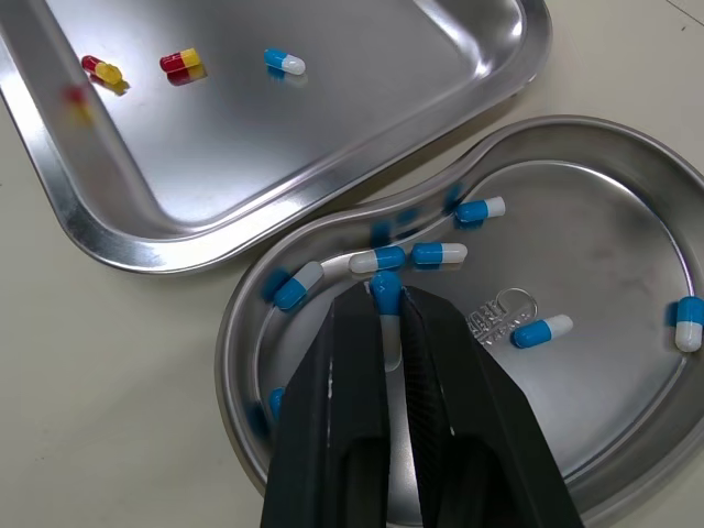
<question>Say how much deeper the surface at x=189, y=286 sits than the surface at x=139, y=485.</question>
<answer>24 mm</answer>
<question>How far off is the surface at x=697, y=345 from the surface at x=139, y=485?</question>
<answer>194 mm</answer>
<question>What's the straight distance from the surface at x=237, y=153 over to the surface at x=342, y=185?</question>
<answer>61 mm</answer>
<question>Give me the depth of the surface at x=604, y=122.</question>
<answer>160 mm</answer>
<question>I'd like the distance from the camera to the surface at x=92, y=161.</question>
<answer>168 mm</answer>
